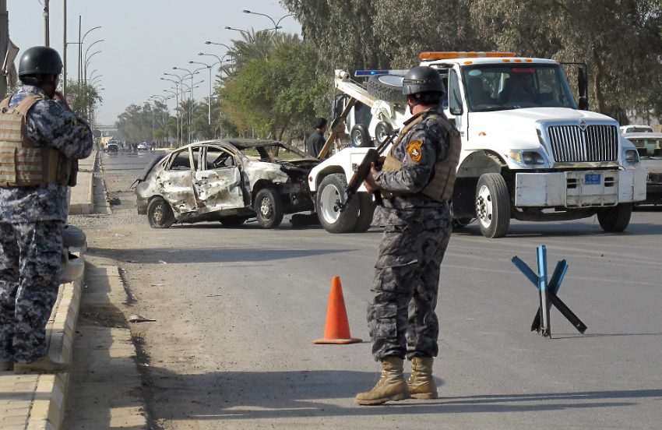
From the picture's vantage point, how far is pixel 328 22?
48.1 metres

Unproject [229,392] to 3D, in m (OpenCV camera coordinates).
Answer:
(-0.61, 1.06, 6.59)

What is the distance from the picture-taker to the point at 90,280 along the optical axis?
11.6 meters

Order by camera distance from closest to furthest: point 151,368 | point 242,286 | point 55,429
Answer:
point 55,429 < point 151,368 < point 242,286

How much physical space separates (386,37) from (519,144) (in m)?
28.7

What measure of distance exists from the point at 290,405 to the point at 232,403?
13.4 inches

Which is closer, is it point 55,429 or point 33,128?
point 55,429

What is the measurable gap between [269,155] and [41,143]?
1351 centimetres

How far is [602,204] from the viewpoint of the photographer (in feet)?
52.1

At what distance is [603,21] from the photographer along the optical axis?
114 feet

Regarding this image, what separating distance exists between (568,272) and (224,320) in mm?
4357

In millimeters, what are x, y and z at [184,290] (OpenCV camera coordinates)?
(-1528, 782, 11477)

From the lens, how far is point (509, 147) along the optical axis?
15703 millimetres

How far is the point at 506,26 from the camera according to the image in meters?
38.3

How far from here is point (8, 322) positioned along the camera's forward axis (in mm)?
6379

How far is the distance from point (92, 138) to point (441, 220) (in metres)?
2.03

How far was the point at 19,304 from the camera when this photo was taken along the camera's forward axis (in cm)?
621

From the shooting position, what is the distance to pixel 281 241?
16.7 metres

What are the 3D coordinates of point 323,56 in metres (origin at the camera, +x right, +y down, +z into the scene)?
(-0.33, -6.97, 48.53)

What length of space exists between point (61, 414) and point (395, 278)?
1.92 m

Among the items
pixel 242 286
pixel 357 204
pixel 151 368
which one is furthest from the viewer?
pixel 357 204

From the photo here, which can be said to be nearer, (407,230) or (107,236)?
(407,230)
